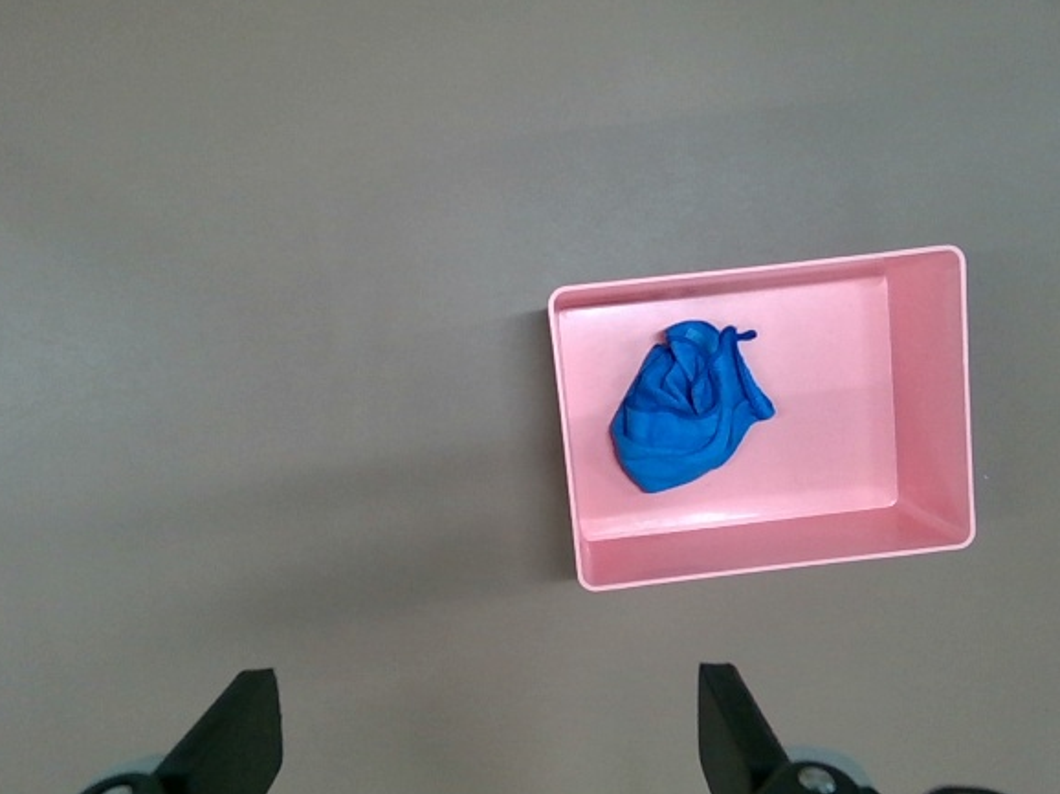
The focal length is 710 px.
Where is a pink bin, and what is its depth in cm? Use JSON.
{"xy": [859, 468], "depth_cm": 65.0}
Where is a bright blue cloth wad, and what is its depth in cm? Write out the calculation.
Pixel: (692, 400)
Opposite edges: (621, 467), (740, 353)
Span in pixels = √((740 - 621)² + (467 - 353)²) = 165 px
Actual span ≈ 14.3 cm
Depth = focal length × actual span / span in pixels = 710 × 14.3 / 165 = 61.5 cm
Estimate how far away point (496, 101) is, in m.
0.608
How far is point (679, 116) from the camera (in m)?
0.611
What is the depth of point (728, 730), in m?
0.125
